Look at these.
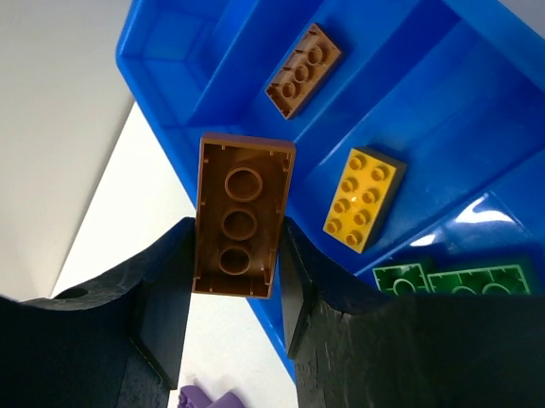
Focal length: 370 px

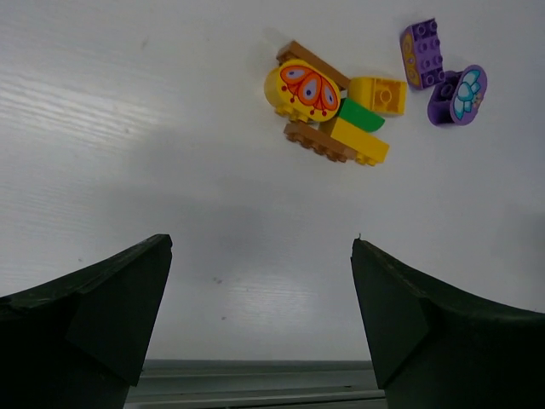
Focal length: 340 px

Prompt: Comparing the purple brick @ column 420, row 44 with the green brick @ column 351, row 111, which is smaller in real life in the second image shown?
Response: the green brick

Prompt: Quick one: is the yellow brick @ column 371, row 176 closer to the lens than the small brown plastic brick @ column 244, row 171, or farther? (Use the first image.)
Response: farther

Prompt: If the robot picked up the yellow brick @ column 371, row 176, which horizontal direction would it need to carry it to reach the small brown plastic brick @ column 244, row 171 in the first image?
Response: left

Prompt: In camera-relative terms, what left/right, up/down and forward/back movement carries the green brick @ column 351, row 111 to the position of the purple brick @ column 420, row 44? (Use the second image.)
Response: right: 7.4 centimetres, up: 7.2 centimetres, forward: 2.3 centimetres

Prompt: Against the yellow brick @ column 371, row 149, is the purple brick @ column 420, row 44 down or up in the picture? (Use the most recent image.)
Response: up

